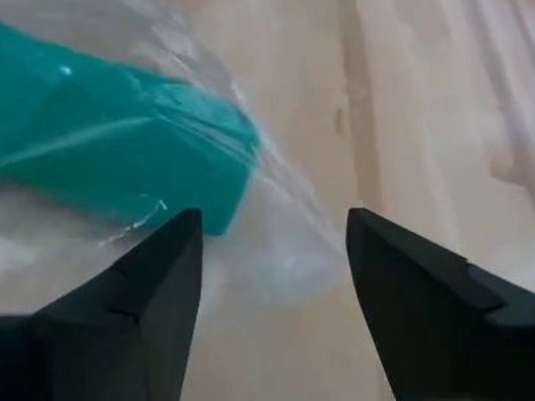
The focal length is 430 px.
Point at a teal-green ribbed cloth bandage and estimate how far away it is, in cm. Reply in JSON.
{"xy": [101, 131], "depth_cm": 13.2}
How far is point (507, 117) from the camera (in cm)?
26.4
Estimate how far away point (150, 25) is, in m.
0.19
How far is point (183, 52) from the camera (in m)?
0.19
